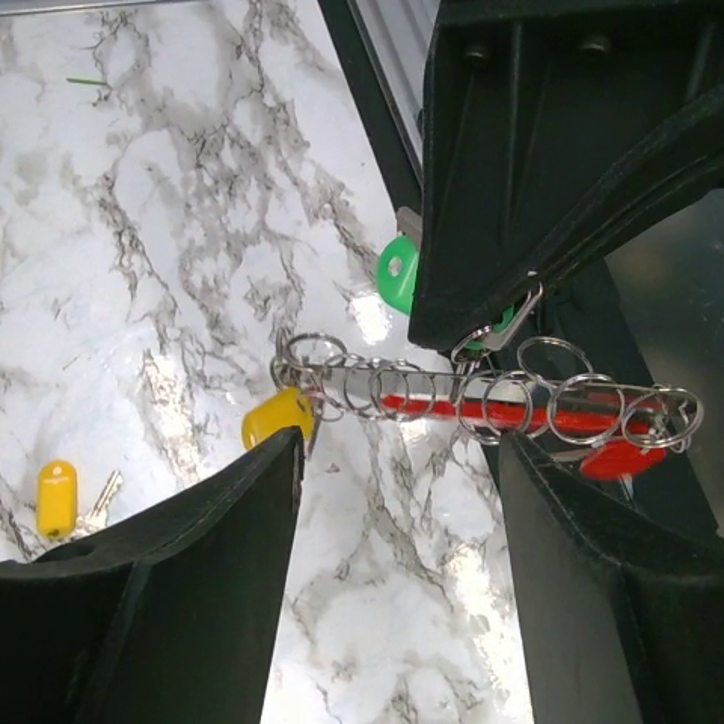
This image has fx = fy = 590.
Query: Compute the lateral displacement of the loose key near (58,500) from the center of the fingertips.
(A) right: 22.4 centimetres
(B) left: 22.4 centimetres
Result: B
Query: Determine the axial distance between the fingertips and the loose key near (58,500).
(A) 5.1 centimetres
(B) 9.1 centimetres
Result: B
